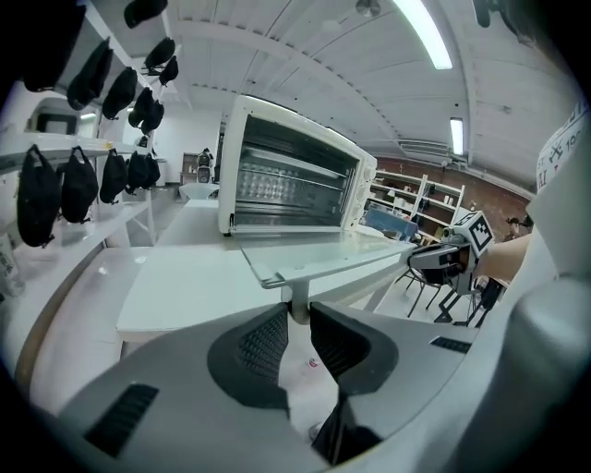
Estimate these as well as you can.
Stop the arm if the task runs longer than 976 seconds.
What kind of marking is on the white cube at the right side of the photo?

A black-and-white square marker pattern

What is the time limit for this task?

976 seconds

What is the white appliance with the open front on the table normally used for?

Baking or toasting food

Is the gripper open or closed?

The gripper is nearly closed, with its fingertips around the handle of the glass door.

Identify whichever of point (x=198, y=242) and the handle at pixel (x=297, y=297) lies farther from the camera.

Point (x=198, y=242)

